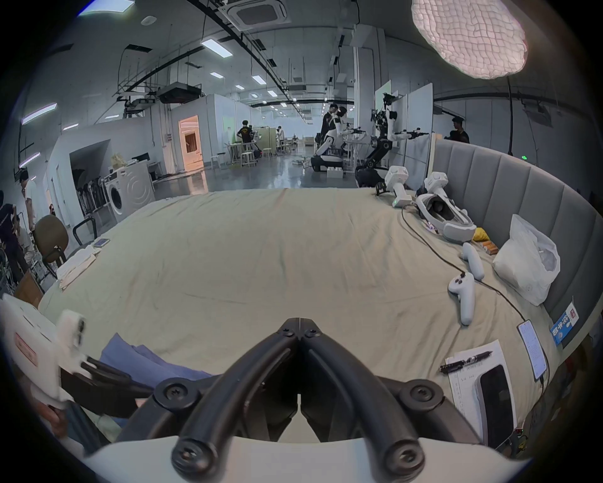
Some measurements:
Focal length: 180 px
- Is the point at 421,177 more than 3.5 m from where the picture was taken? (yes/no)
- no
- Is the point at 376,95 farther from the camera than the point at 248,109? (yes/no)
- no
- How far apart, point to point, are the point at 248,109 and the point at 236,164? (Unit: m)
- 2.69 m
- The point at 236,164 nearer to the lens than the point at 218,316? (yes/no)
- no
